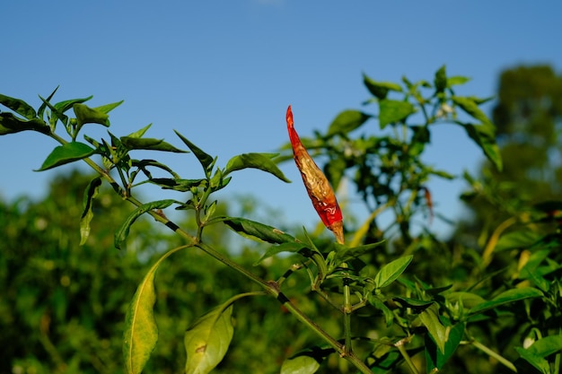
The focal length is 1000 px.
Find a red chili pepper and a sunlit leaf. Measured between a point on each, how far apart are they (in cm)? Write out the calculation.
Red chili pepper: pixel (317, 184), depth ≈ 45.6 cm
Sunlit leaf: pixel (255, 164), depth ≈ 44.8 cm
Offset in the image plane ≈ 2.9 cm
Depth offset = 45.6 - 44.8 = 0.8 cm
Total distance = √(offset in the image plane² + depth offset²) = √(2.9² + 0.8²) = 3.0 cm
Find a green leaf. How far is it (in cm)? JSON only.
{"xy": [258, 230], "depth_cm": 44.9}
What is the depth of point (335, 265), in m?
0.442
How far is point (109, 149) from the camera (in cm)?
45.6
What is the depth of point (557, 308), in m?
0.535
